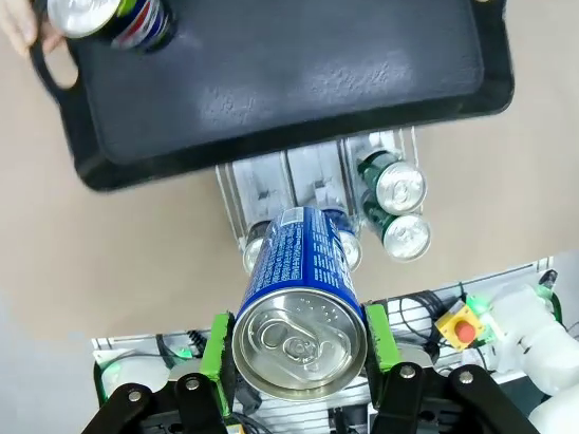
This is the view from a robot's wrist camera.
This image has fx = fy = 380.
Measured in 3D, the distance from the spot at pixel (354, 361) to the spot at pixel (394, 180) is 26.3 cm.
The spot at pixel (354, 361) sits 12.7 cm from the camera.
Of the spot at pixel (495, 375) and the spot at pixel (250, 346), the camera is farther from the spot at pixel (495, 375).
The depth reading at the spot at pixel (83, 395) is 186.7 cm.
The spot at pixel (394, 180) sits 36.2 cm from the camera.
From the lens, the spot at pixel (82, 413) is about 191.8 cm away.
